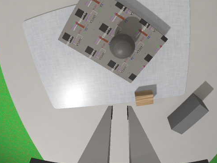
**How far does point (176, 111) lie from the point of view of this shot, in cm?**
37.0 cm

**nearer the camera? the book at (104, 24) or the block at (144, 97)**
the book

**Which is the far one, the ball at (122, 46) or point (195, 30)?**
point (195, 30)

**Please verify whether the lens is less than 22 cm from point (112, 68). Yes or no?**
no

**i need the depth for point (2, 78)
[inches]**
51.1 in

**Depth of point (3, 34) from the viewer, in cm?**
28.9 cm

